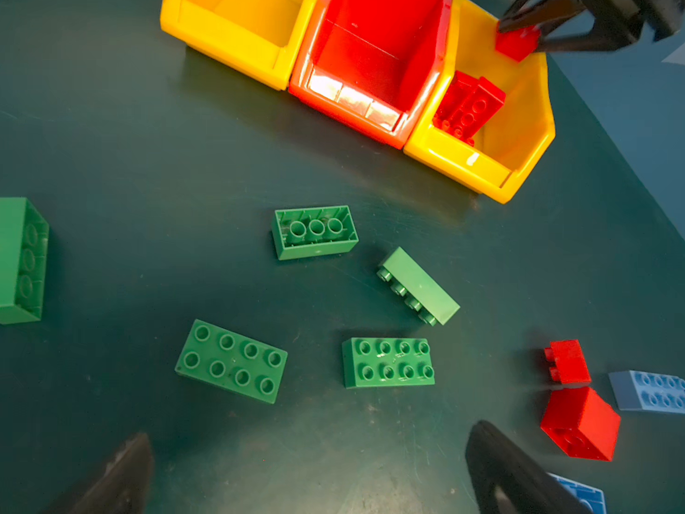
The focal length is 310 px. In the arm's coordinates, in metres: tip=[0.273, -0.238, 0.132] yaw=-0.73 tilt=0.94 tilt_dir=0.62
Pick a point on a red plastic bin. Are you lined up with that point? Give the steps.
Red plastic bin: pixel (351, 96)
Spot straight below the gripper: (245, 433)
Offset right in the image ~ 0.069 m
Offset up in the image ~ 0.251 m
Image right, in the arm's axes = (cos(yaw), sin(yaw)) = (cos(-0.73), sin(-0.73)) = (0.745, -0.667)
Image up, in the arm's axes = (-sin(yaw), cos(yaw)) = (0.667, 0.745)
Move = offset right * image right + offset up * image up = 0.069 * (0.745, -0.667) + 0.251 * (0.667, 0.745) = (0.219, 0.141) m
New position = tip + move = (0.273, -0.238) + (0.219, 0.141) = (0.492, -0.097) m
Length of the move = sqrt(0.219**2 + 0.141**2) = 0.260 m
Lined up (within 0.02 m)? 0.260 >= 0.02, so no
